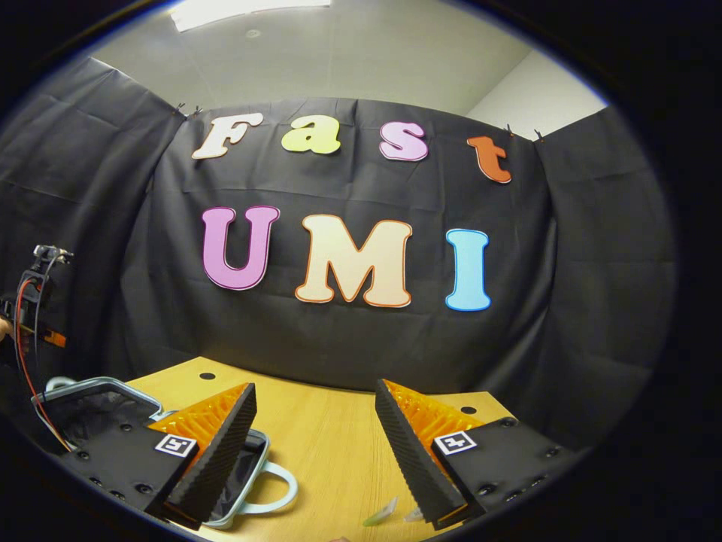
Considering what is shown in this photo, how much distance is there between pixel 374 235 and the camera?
31.58 inches

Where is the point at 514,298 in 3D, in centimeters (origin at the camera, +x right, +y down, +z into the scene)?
(60.4, 11.1, 79.3)

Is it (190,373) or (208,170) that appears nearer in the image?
(190,373)

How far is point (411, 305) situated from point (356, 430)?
18.59 inches

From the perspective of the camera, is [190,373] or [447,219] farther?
[447,219]

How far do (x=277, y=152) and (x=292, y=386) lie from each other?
3.227ft

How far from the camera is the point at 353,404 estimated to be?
0.636 meters

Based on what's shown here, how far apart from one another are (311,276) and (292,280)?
0.063 m

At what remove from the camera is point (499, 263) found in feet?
2.632

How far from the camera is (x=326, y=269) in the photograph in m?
0.771

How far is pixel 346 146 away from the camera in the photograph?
830mm

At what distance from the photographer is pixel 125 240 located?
648 mm

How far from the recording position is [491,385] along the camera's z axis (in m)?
0.780

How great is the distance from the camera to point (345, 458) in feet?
1.226

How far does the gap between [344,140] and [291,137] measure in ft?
0.715

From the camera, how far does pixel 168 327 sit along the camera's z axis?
2.337 feet

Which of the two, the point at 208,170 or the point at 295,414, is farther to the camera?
the point at 208,170

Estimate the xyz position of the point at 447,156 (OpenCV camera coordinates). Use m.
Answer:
(0.380, -0.529, 0.849)

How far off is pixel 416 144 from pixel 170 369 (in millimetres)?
1338

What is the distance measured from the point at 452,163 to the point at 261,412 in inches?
46.20

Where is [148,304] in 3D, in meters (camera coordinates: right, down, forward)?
(-0.861, 0.154, 0.695)
